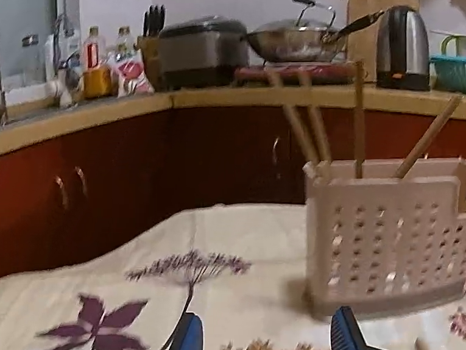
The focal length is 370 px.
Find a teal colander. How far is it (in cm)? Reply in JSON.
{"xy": [464, 75], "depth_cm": 87.7}
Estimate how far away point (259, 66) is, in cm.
99.8
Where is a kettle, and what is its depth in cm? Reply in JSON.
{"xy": [403, 41], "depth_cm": 79.5}
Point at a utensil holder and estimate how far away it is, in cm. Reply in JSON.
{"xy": [390, 245], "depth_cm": 33.0}
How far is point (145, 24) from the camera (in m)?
1.192
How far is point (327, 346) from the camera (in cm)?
33.0
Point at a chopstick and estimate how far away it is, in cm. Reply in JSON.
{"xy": [298, 130], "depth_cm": 28.9}
